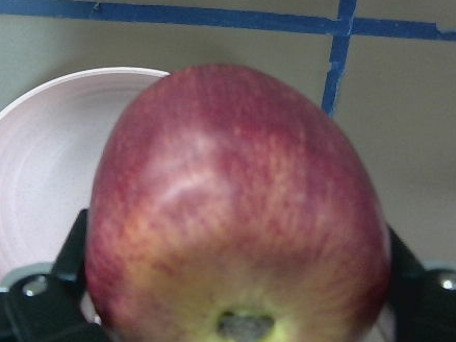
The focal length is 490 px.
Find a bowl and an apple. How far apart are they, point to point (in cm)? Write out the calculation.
Bowl: at (23, 188), depth ≈ 29.1 cm
Apple: at (238, 245), depth ≈ 9.0 cm
Gap in the image plane ≈ 11.1 cm
Depth gap = 29.1 - 9.0 = 20.1 cm
Straight-line distance = sqrt(gap in the image plane^2 + depth gap^2) = sqrt(11.1^2 + 20.1^2) = 23.0 cm
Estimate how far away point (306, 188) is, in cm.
9.4
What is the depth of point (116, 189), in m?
0.10
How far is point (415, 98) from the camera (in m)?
0.29
